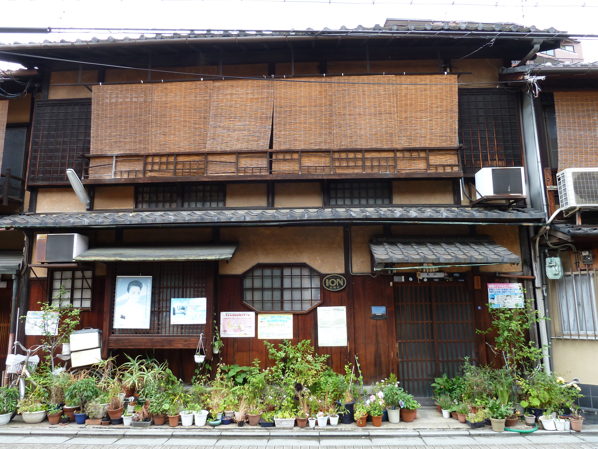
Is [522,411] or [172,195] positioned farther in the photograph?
[172,195]

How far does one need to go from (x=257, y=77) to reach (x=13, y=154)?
737 cm

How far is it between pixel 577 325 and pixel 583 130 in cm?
488

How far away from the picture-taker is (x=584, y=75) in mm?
9297

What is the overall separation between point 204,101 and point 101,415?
7827 millimetres

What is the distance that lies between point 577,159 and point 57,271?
13.8 m

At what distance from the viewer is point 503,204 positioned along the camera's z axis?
945cm

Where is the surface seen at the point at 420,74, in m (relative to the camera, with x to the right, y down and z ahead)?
(3.15, -3.89, 9.70)

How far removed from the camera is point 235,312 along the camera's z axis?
371 inches

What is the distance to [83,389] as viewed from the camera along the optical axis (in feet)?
26.4

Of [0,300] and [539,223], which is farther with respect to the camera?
[0,300]

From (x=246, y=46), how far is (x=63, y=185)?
6.29 meters

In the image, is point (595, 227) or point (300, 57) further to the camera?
point (300, 57)

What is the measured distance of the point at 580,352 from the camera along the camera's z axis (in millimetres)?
8625

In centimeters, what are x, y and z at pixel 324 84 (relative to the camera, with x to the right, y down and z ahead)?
(69, -369, 988)

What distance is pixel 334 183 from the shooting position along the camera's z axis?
1002 cm

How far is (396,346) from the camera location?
911cm

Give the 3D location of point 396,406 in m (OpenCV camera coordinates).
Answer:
(2.05, 3.79, 7.82)

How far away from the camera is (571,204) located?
8.62 meters

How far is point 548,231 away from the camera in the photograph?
359 inches

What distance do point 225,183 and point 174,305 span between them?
3398 millimetres
